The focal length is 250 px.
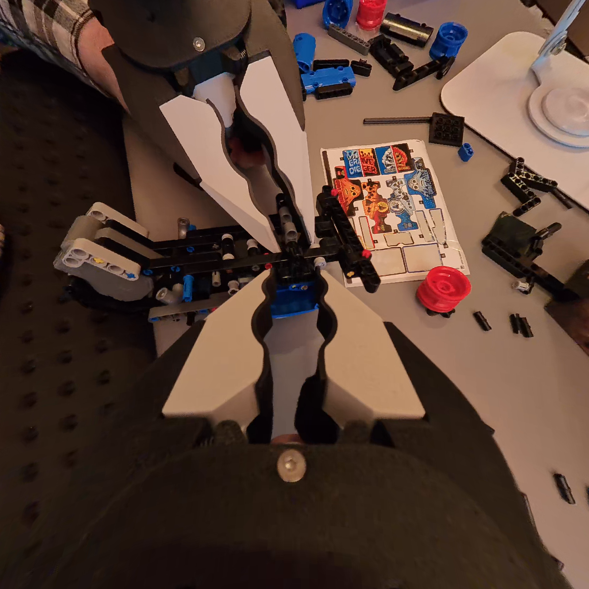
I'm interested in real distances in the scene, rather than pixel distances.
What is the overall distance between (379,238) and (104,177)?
0.808 feet

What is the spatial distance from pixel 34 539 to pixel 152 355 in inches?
4.46

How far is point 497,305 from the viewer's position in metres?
0.204

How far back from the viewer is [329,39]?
287mm

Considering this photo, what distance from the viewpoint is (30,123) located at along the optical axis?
221 mm

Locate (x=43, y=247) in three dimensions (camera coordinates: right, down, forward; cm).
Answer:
(-19.4, -3.6, 19.1)

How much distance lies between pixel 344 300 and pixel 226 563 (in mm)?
83

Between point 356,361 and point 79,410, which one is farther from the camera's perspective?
point 79,410

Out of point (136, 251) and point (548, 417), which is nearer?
point (136, 251)

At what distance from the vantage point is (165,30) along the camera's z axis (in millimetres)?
121

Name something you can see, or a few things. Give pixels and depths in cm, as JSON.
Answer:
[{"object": "grey table", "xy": [485, 374], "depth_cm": 18.9}, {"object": "black crossbeam", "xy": [347, 236], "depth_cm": 16.1}, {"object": "sticker sheet", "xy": [398, 204], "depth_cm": 23.0}]

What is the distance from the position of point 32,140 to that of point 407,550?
13.82 inches

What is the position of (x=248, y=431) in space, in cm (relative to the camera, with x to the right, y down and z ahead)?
(-3.3, 9.7, 17.5)

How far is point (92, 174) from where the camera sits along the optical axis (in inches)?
8.33

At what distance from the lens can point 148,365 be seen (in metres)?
0.179

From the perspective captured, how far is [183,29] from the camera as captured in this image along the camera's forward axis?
122 mm

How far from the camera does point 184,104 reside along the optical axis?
13.1 cm

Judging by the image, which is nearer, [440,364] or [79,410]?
[79,410]
